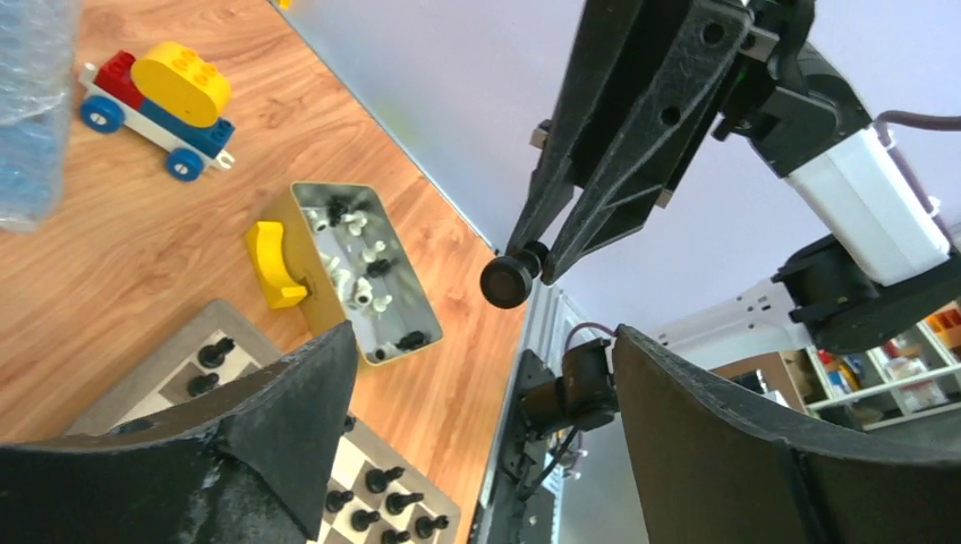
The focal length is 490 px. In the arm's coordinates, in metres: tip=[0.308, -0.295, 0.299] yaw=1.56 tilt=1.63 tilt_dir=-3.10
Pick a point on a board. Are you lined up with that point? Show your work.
Board: pixel (149, 391)
Where the gripper would land, going straight down: (159, 532)
Offset right in the image ≈ -0.046 m
Offset up in the image ≈ 0.069 m
Image right, in the arm's axes = (cos(yaw), sin(yaw)) = (cos(1.56), sin(1.56)) = (0.011, 1.000)
Image up, in the arm's axes = (-sin(yaw), cos(yaw)) = (-1.000, 0.011)
Move = offset right × image right + offset up × image up = -0.046 × (0.011, 1.000) + 0.069 × (-1.000, 0.011) = (-0.070, -0.045) m
Goal = tip + move = (0.308, -0.295) + (-0.070, -0.045) = (0.238, -0.340) m
Length of the move = √((-0.070)² + (-0.045)²) = 0.083 m
Lined up (within 0.02 m)? 0.083 ≥ 0.02, so no
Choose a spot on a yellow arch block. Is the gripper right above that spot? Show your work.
Yellow arch block: pixel (285, 291)
Where the gripper would land, going straight down: (159, 532)
Offset right in the image ≈ 0.012 m
Offset up in the image ≈ 0.191 m
Image right, in the arm's axes = (cos(yaw), sin(yaw)) = (cos(1.56), sin(1.56)) = (0.011, 1.000)
Image up, in the arm's axes = (-sin(yaw), cos(yaw)) = (-1.000, 0.011)
Move = offset right × image right + offset up × image up = 0.012 × (0.011, 1.000) + 0.191 × (-1.000, 0.011) = (-0.191, 0.014) m
Goal = tip + move = (0.308, -0.295) + (-0.191, 0.014) = (0.117, -0.281) m
Length of the move = √((-0.191)² + 0.014²) = 0.192 m
Lined up (within 0.02 m)? 0.192 ≥ 0.02, so no
